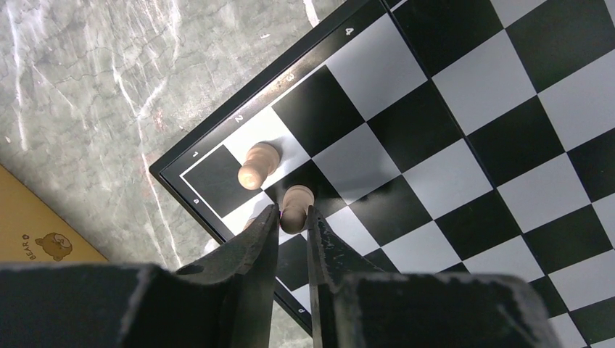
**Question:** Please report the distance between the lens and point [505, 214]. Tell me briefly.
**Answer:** 0.155 m.

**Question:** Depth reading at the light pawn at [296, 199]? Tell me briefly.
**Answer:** Around 0.151 m.

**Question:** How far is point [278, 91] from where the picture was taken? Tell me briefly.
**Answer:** Its depth is about 0.143 m.

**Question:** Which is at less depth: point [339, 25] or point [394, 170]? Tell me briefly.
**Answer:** That's point [339, 25].

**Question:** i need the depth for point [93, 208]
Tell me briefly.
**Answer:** About 0.205 m from the camera.

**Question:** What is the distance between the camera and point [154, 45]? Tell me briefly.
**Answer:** 0.156 m, roughly.

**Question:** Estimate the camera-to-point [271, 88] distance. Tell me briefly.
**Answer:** 0.143 m from the camera.

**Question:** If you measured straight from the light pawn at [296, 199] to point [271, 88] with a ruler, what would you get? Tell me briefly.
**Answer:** ~0.053 m

